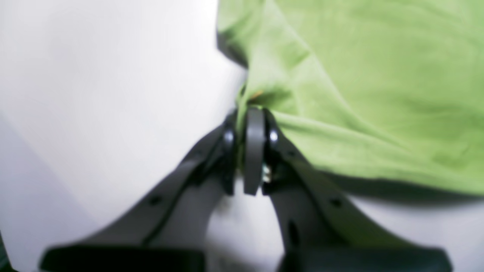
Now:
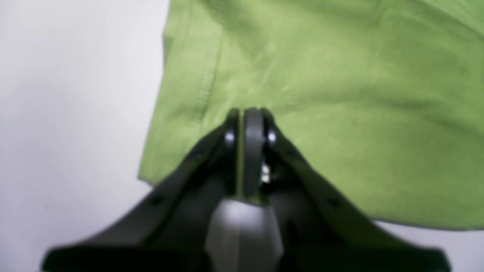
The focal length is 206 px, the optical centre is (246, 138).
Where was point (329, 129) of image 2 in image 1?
[334, 38]
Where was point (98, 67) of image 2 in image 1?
out of view
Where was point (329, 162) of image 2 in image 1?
[331, 62]
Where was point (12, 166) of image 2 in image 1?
[96, 36]
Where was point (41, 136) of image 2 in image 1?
[122, 14]
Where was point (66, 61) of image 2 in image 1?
out of view
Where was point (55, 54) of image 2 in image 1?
out of view
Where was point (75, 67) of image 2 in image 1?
out of view
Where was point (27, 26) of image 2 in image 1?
out of view
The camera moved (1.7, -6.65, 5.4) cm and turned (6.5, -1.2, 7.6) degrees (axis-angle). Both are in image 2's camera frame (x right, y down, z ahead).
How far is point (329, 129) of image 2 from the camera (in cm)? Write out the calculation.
Match in image 1: (334, 38)
Lens distortion: small
Without the rotation = (334, 38) rotated by (-6.5, 1.2, -7.6) degrees = (323, 54)
Shift in y = 54 - 129 = -75 px
Pixels from centre = 54 - 138 = -84 px
Depth = (focal length · move down - pixels from centre · move ahead) / shift = (206 · (-6.65) - (-84) · 5.4) / (-75) = (-1369.9 - (-453.6)) / (-75) = -916.3 / (-75) = 12.2 cm
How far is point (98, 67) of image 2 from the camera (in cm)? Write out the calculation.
Match in image 1: out of view, so can't triangulate
Depth ≈ 12.2 cm
